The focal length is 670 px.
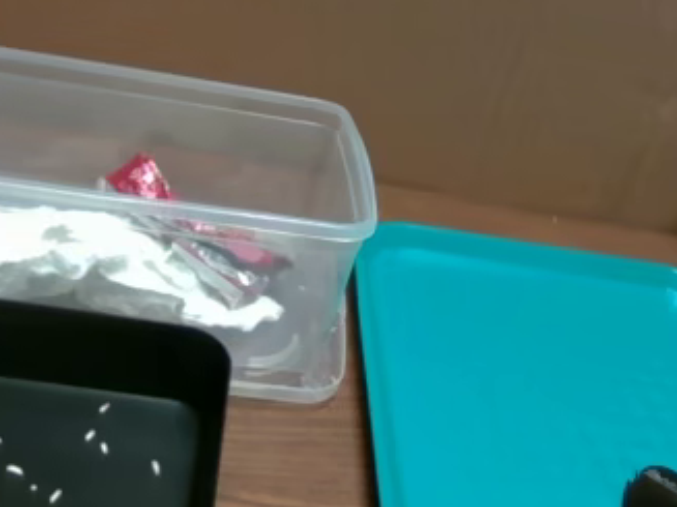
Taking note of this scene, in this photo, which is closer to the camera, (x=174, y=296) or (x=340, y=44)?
(x=174, y=296)

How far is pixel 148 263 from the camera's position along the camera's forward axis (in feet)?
1.023

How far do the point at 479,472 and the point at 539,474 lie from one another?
1.28 inches

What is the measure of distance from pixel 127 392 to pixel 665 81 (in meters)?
0.515

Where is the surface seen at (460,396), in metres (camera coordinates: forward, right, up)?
(0.384, 0.068, -0.081)

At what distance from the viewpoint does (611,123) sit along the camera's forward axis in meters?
0.609

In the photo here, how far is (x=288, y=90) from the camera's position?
58.8cm

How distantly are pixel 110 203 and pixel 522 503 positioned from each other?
237 millimetres

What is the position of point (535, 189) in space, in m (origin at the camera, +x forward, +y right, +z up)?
(0.642, 0.183, 0.060)

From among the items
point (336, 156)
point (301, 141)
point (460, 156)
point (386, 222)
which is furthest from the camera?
point (460, 156)

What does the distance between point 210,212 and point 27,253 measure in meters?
0.090

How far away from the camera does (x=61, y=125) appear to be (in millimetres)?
443

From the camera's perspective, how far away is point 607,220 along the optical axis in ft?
2.169

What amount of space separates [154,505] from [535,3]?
18.81 inches

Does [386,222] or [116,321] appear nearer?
[116,321]

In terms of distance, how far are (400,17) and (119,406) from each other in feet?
1.287

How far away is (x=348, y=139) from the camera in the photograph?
1.325 ft

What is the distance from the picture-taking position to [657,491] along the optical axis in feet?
0.296

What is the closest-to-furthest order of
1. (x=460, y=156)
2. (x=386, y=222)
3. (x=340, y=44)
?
(x=386, y=222)
(x=340, y=44)
(x=460, y=156)

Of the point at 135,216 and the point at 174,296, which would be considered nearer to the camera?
the point at 135,216

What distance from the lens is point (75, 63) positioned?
0.431 meters

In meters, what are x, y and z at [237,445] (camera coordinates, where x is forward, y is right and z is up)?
(0.321, -0.049, -0.093)

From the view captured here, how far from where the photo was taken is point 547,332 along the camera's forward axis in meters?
0.461
